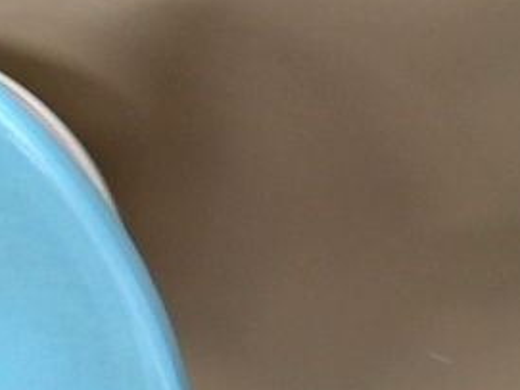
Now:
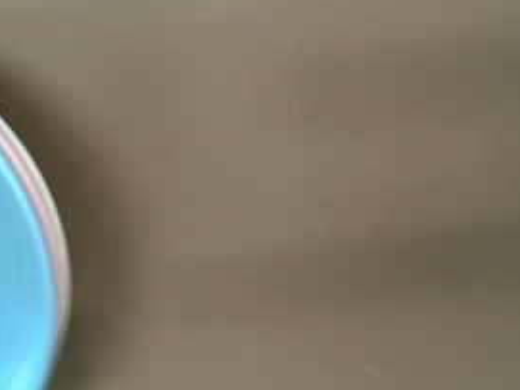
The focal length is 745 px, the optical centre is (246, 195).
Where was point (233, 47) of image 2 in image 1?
[271, 29]
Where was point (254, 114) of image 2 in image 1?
[298, 96]
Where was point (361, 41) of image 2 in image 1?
[403, 12]
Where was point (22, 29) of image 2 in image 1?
[72, 29]
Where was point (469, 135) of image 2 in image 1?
out of view
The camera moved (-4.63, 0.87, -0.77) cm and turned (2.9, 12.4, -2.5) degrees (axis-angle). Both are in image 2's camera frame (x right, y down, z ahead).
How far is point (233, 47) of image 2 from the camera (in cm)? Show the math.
Same point in image 1: (271, 29)
Lens distortion: small
Corrected for the turn = (271, 29) rotated by (-2.9, -12.4, 2.5) degrees = (115, 64)
Shift in x = 115 - 233 = -118 px
Pixels from centre = 115 - 246 = -131 px
Depth = (focal length * move right - pixels from centre * move ahead) / shift = (745 * (-4.63) - (-131) * (-0.77)) / (-118) = (-3449.35 - 100.87) / (-118) = -3550.22 / (-118) = 30.1 cm
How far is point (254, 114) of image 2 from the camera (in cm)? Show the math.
Same point in image 1: (298, 96)
Lens distortion: small
Corrected for the turn = (298, 96) rotated by (-2.9, -12.4, 2.5) degrees = (140, 132)
Shift in x = 140 - 254 = -114 px
Pixels from centre = 140 - 246 = -106 px
Depth = (focal length * move right - pixels from centre * move ahead) / shift = (745 * (-4.63) - (-106) * (-0.77)) / (-114) = (-3449.35 - 81.62) / (-114) = -3530.97 / (-114) = 31.0 cm
